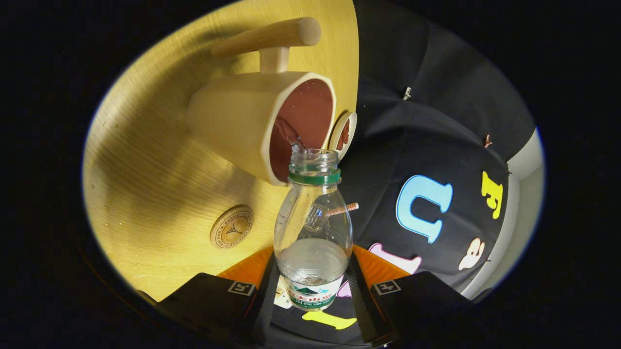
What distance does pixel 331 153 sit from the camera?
0.095 metres

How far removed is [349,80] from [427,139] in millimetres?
627

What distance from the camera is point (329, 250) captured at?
0.314 ft

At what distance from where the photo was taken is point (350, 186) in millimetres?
686

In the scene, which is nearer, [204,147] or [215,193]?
[204,147]

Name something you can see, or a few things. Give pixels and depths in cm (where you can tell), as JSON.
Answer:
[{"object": "coaster", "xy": [231, 226], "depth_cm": 21.8}, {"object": "worktop", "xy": [160, 184]}, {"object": "small round dish", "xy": [343, 134]}, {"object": "bottle", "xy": [313, 232], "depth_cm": 9.6}, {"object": "cup", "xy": [243, 120]}]

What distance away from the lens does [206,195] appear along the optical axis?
0.532ft

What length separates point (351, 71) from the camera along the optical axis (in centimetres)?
38.2

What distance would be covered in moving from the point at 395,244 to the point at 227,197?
2.155 feet

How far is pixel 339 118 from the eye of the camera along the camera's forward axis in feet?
1.570

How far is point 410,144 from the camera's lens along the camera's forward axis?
71.9cm

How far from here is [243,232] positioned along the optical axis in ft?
0.830

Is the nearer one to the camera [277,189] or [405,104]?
[277,189]

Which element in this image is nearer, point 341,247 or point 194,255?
point 341,247

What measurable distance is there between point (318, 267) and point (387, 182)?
65.8 centimetres

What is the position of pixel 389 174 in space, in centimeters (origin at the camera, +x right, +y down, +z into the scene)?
(34.5, -3.6, 67.6)

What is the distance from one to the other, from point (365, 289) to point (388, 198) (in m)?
0.638

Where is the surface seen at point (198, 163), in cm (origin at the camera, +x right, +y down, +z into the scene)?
(-12.4, -2.2, 13.6)
